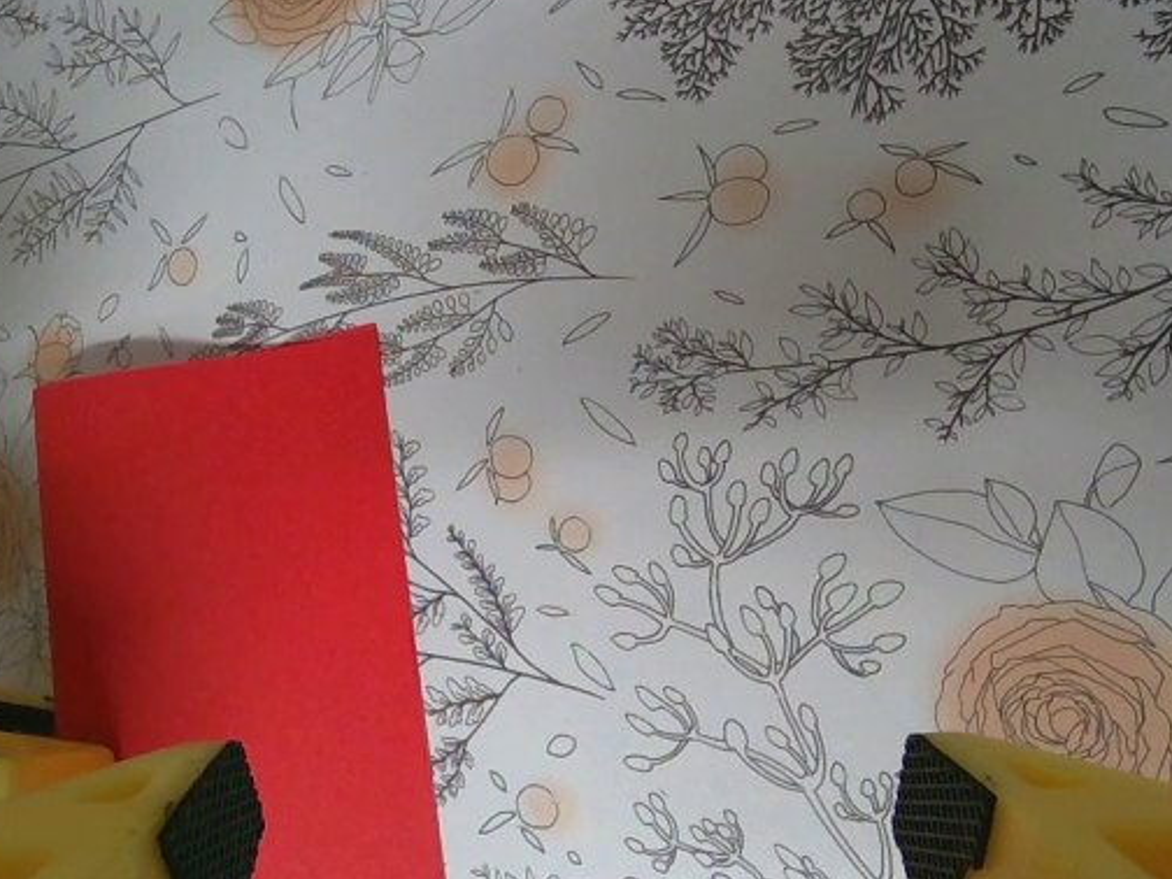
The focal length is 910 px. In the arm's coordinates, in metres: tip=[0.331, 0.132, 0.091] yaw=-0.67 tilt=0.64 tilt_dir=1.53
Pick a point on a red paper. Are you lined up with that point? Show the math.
Red paper: at (226, 561)
Where the gripper would land if lowered straight down: (745, 653)
Error right in the image ≈ -0.116 m
Error up in the image ≈ 0.015 m
Image right, in the arm's axes = (cos(yaw), sin(yaw)) = (cos(-0.67), sin(-0.67)) = (0.784, -0.621)
Image up, in the arm's axes = (-sin(yaw), cos(yaw)) = (0.621, 0.784)
Move = error right × image right + error up × image up = -0.116 × (0.784, -0.621) + 0.015 × (0.621, 0.784) = (-0.082, 0.084) m
New position = tip + move = (0.331, 0.132) + (-0.082, 0.084) = (0.249, 0.216) m
Distance to move = √((-0.082)² + 0.084²) = 0.117 m
Lined up (within 0.02 m)? 0.117 ≥ 0.02, so no
